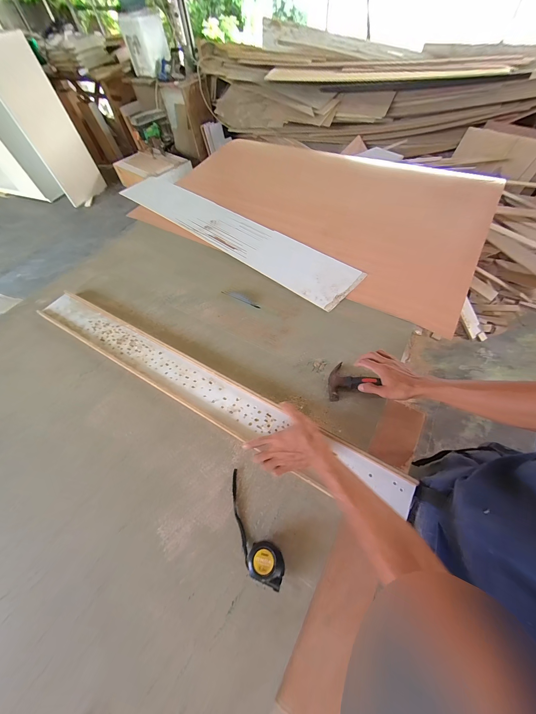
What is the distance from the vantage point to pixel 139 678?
0.39 m

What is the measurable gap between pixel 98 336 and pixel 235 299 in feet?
1.41

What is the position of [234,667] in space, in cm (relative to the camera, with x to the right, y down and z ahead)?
(-5.4, 50.4, 39.4)

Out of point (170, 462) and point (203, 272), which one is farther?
point (203, 272)

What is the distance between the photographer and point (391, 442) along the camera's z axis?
0.55 metres

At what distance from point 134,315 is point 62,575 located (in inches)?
25.43

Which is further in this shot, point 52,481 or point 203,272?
point 203,272

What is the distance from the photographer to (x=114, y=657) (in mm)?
401

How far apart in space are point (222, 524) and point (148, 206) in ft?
4.30

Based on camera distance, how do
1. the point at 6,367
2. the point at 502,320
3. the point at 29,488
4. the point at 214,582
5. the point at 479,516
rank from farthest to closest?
the point at 502,320 → the point at 6,367 → the point at 29,488 → the point at 214,582 → the point at 479,516

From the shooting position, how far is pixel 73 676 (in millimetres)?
382

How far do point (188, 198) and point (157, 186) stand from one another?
0.21m

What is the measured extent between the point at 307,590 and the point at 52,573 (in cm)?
48.3

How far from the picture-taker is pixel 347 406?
599mm

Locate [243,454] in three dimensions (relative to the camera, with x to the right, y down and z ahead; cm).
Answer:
(-5.7, 22.4, 55.7)

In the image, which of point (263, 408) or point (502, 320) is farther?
point (502, 320)

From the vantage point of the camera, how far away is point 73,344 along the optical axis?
2.449ft

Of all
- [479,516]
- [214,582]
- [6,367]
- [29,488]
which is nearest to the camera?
[479,516]

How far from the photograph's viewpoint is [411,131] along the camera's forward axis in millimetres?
1890

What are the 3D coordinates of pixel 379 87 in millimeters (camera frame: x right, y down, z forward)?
(844, -2042, 1841)

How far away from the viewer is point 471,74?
1.72 metres

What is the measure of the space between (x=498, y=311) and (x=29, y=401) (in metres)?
2.34

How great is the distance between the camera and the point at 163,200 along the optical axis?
44.49 inches
